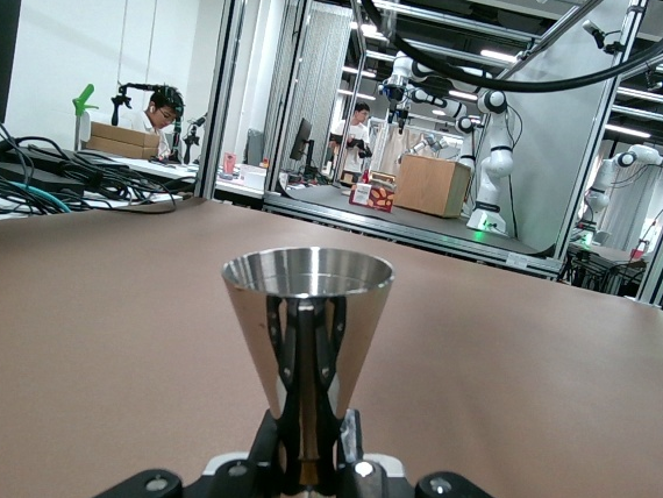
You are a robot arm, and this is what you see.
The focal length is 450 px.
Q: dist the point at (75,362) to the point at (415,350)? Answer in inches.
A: 11.8 inches.
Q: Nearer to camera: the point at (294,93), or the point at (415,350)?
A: The point at (415,350).
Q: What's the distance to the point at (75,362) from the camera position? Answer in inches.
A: 11.7 inches.
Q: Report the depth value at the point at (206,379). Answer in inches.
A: 12.3 inches.
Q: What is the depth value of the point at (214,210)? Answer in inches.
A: 43.5 inches.
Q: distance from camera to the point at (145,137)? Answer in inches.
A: 92.5 inches.
